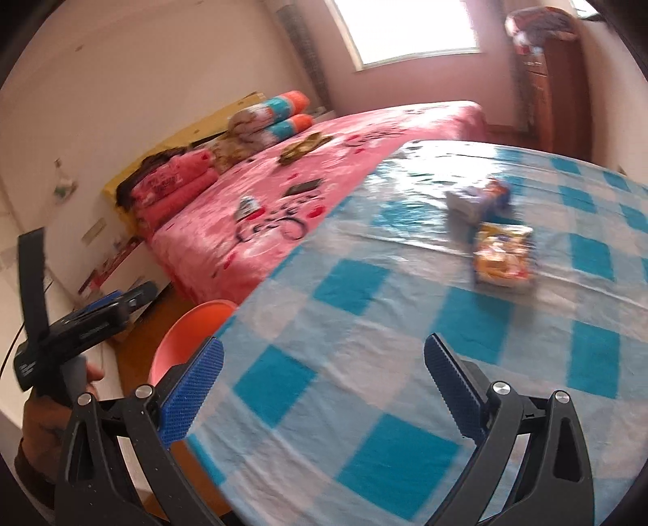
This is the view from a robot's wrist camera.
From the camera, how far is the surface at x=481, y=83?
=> 155.5 cm
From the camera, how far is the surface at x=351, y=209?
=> 31.9 cm
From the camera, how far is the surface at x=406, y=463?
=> 10.5 cm
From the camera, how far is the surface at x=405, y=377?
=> 14.7 cm
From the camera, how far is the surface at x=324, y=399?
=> 15.5 cm
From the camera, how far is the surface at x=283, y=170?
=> 106.0 cm
